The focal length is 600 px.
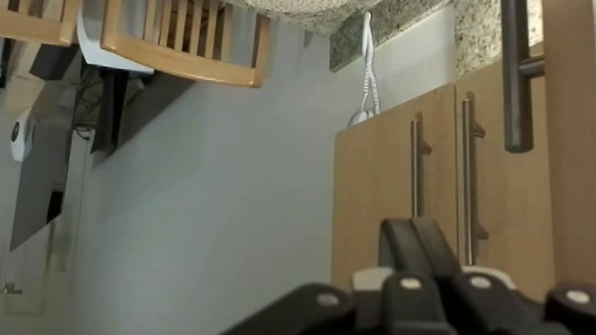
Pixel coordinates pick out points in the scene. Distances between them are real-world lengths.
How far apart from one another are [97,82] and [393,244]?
3135 mm

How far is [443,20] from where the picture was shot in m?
1.30

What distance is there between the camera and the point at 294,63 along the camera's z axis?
1887 mm

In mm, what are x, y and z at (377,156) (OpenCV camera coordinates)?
(121, -17, 904)

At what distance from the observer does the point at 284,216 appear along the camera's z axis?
181.2cm

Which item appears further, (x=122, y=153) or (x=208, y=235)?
(x=122, y=153)

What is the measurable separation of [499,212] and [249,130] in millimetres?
1487

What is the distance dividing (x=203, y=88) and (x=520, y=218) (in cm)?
202.7

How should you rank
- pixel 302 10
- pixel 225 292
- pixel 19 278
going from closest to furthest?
pixel 302 10 → pixel 225 292 → pixel 19 278

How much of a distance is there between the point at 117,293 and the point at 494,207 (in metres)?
2.86

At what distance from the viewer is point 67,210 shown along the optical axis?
4.39m

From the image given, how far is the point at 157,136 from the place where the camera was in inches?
118.52

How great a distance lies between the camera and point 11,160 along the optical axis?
450.6 centimetres

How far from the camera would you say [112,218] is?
353.9cm

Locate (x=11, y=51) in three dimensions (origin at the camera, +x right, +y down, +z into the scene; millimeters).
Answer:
(-1868, -752, 3988)

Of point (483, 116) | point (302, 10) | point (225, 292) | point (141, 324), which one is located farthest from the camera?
point (141, 324)

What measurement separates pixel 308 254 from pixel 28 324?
334.6cm

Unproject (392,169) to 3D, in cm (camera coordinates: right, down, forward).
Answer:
(13.7, 0.3, 86.6)

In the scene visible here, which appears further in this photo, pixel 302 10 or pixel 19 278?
pixel 19 278

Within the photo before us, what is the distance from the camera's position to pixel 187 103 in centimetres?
270.2

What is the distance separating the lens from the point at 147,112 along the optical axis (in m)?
3.20

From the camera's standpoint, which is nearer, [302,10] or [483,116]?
[483,116]

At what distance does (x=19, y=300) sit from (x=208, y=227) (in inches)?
104.85
